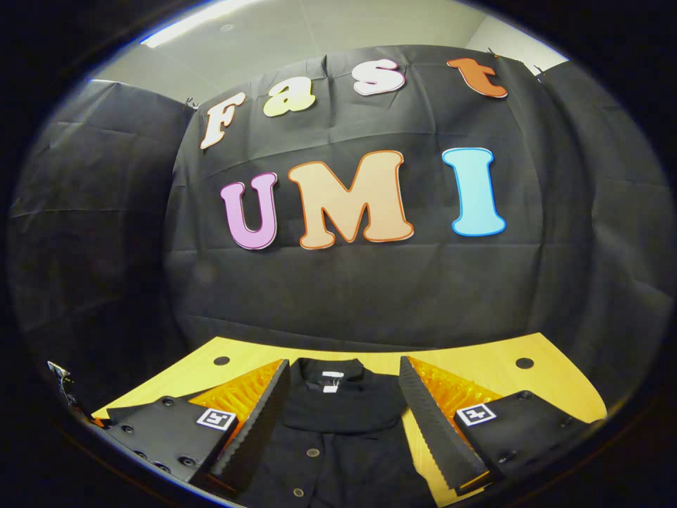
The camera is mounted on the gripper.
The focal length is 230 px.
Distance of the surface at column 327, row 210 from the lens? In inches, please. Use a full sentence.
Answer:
The camera is separated from the surface at column 327, row 210 by 27.4 in.
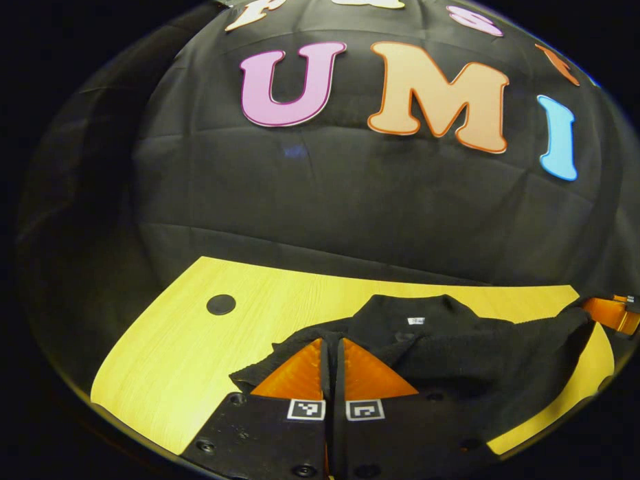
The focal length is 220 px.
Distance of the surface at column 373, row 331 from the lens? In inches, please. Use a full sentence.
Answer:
The camera is separated from the surface at column 373, row 331 by 10.8 in.
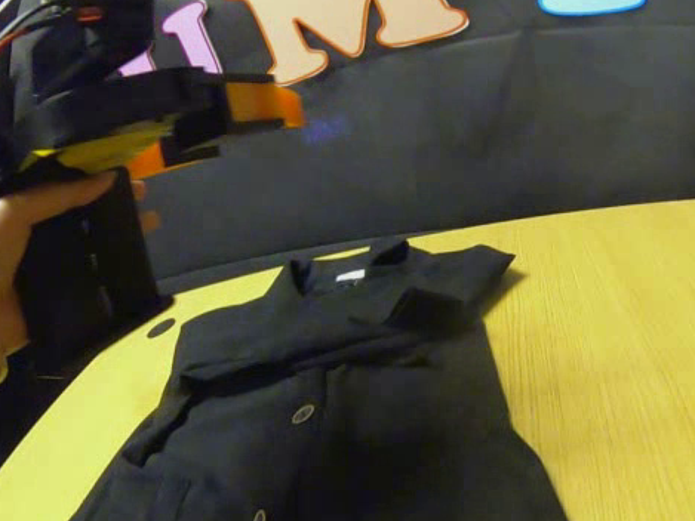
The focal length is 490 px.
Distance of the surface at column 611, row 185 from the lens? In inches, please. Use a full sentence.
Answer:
The camera is separated from the surface at column 611, row 185 by 26.4 in.
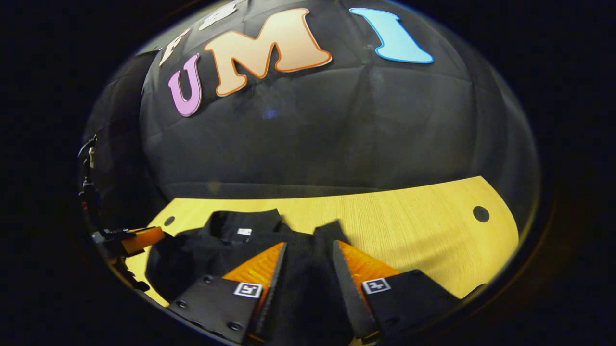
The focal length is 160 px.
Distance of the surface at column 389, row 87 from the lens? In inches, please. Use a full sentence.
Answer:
The camera is separated from the surface at column 389, row 87 by 9.9 in.
